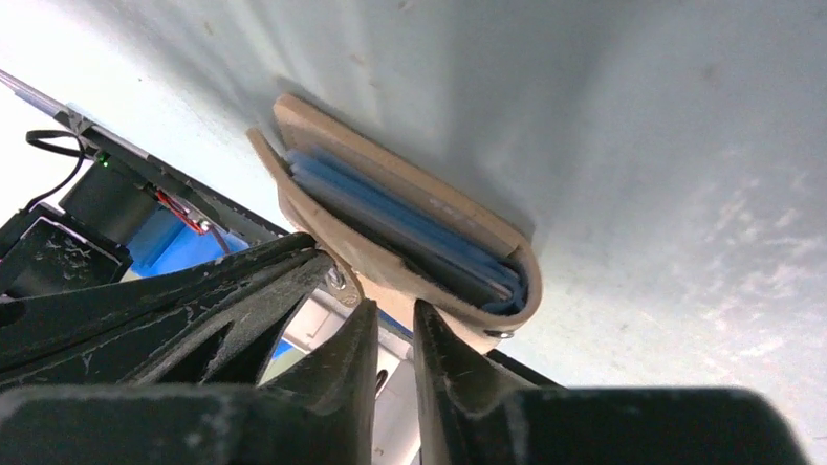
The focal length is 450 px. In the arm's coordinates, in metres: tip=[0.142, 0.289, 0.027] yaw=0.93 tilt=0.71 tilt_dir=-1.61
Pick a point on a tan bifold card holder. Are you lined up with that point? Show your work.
Tan bifold card holder: pixel (475, 322)
Where the gripper would land if it went straight down: (422, 267)
Gap right in the image ≈ 0.023 m
Gap up in the image ≈ 0.048 m (measured parallel to the ground, though from here the point appears below the landing spot)
Image right, in the arm's axes = (cos(yaw), sin(yaw)) = (cos(0.93), sin(0.93)) = (0.598, 0.802)
Image up, in the arm's axes = (-sin(yaw), cos(yaw)) = (-0.802, 0.598)
Move = gap right × image right + gap up × image up = 0.023 × (0.598, 0.802) + 0.048 × (-0.802, 0.598) = (-0.025, 0.047) m
Target = tip + move = (0.142, 0.289) + (-0.025, 0.047) = (0.117, 0.336) m
Distance to move = √((-0.025)² + 0.047²) = 0.053 m
Lined up (within 0.02 m)? 0.053 ≥ 0.02, so no
